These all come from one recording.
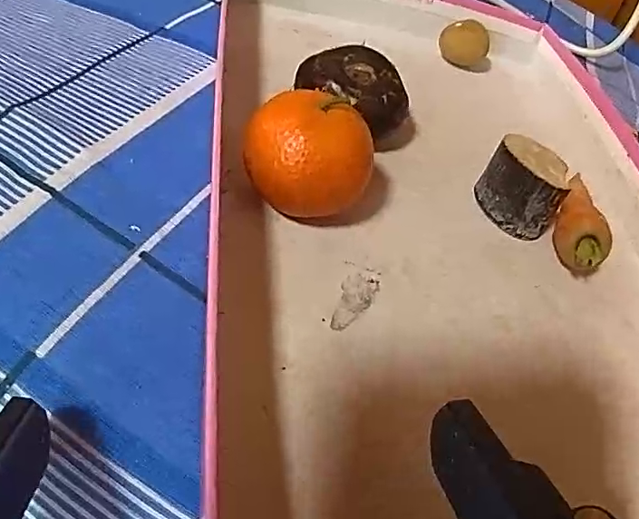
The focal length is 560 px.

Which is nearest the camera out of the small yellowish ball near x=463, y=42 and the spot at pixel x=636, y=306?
The spot at pixel x=636, y=306.
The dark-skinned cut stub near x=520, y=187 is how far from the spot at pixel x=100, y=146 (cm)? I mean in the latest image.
14.8 centimeters.
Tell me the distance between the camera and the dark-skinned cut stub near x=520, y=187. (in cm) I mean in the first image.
19.0 centimeters.
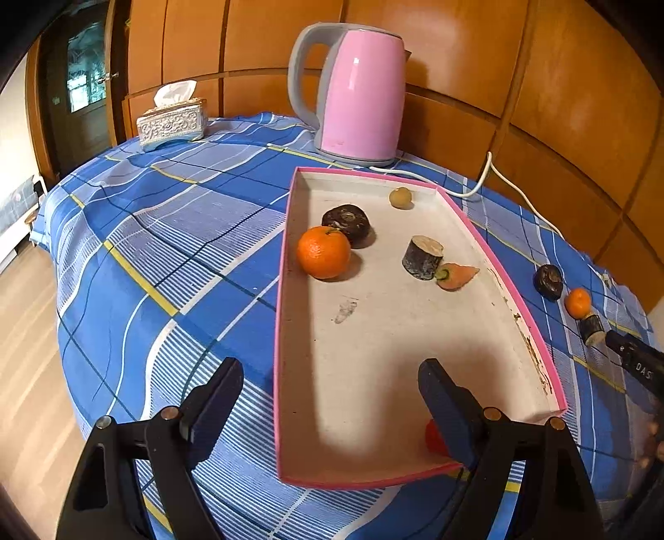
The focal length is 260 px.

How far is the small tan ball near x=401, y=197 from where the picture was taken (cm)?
28.1 centimeters.
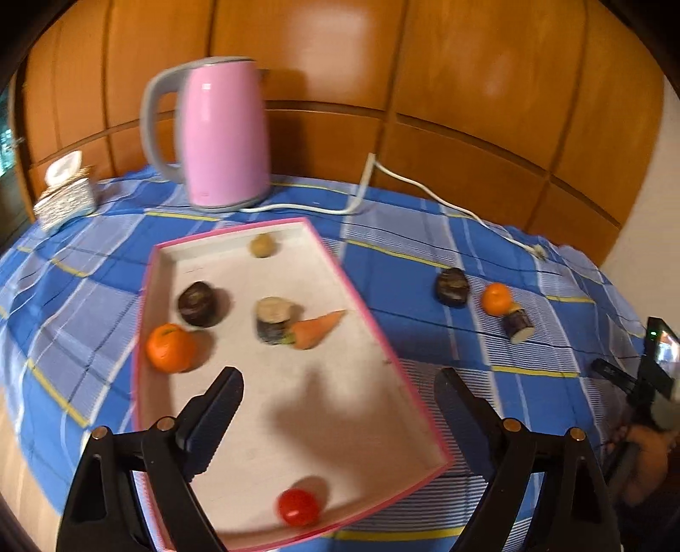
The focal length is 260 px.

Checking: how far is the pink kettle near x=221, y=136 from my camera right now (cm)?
28.2 centimeters.
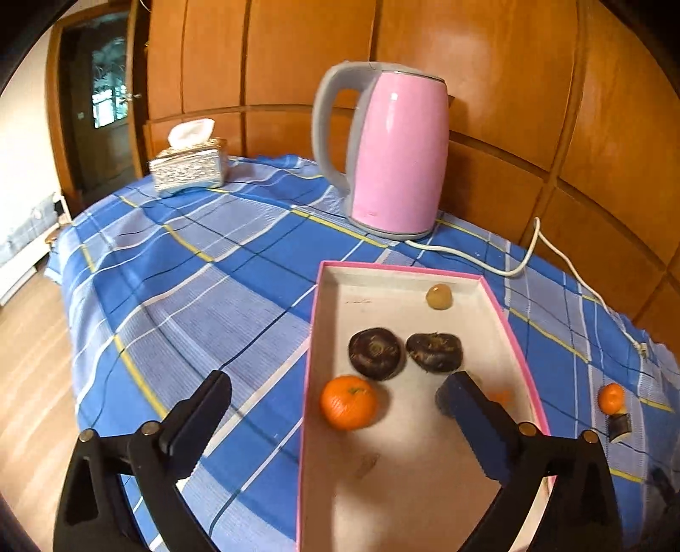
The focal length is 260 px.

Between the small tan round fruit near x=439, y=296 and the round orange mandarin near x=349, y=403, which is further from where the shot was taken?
The small tan round fruit.
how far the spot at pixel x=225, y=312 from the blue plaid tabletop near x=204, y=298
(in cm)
3.9 centimeters.
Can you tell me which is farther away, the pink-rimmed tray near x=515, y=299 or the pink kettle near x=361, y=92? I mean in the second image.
The pink kettle.
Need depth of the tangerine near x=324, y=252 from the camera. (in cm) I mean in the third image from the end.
17.4 centimeters.
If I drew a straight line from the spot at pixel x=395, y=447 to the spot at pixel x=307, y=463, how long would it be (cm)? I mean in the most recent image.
6.5 centimeters.
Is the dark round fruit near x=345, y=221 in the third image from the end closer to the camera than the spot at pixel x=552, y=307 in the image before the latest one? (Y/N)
Y.
